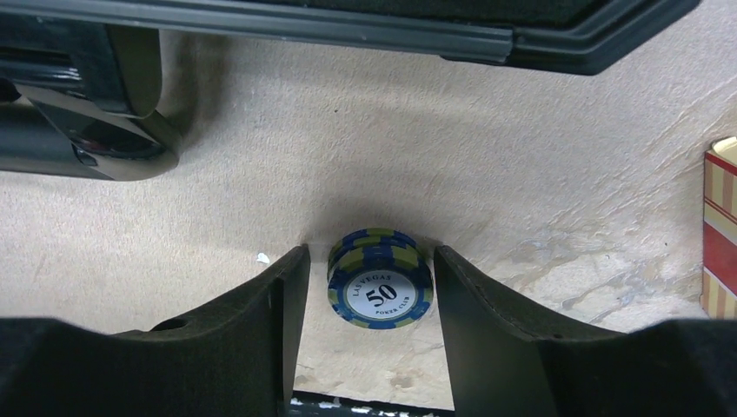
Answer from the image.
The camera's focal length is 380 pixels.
**Give me the range from the camera to the blue-rimmed chip at x=380, y=280.
A) 14cm B) 20cm**
A) 14cm

